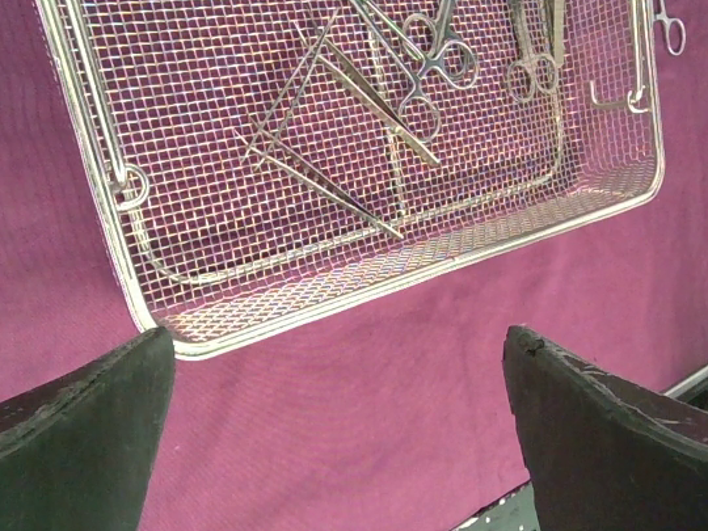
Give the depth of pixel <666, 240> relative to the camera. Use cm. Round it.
50cm.
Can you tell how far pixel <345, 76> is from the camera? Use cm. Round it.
32cm.
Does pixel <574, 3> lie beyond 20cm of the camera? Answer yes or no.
Yes.
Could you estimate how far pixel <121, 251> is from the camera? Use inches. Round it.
8in.
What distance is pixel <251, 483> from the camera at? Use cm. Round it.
31cm.
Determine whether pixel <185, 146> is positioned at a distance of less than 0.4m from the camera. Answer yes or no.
Yes.
